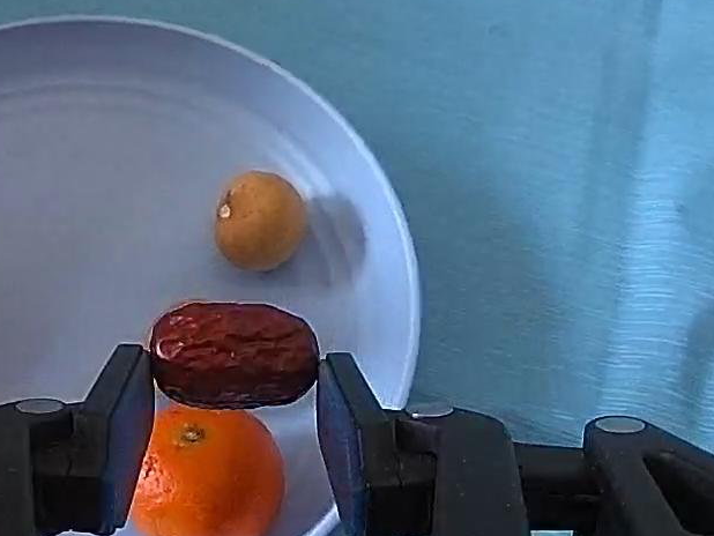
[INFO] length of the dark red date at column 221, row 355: 0.027 meters
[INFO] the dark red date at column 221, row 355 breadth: 0.018 meters
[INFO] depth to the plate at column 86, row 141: 0.272 meters
